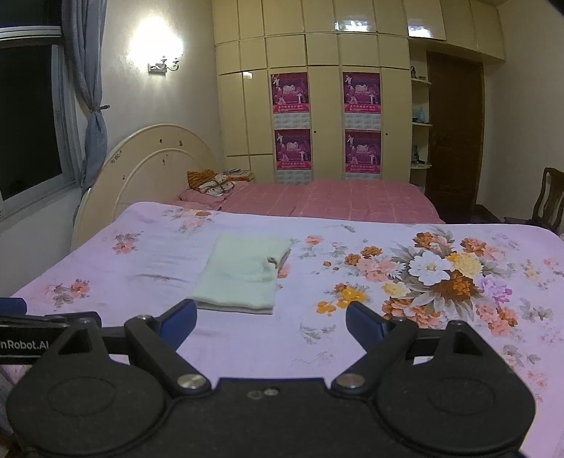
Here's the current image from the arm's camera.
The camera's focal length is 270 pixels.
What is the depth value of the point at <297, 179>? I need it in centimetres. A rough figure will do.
The z-distance from the camera to the point at <297, 179> is 293 cm.

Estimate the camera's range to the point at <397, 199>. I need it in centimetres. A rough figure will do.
The point at <397, 199> sits 184 cm from the camera.

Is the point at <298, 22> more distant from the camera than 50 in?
Yes.

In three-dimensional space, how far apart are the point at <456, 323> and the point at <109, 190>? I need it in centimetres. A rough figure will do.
The distance of the point at <456, 323> from the point at <109, 190> is about 166 cm.

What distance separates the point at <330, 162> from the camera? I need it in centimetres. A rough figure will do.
The point at <330, 162> is at a depth of 280 cm.

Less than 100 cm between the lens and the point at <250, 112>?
No.

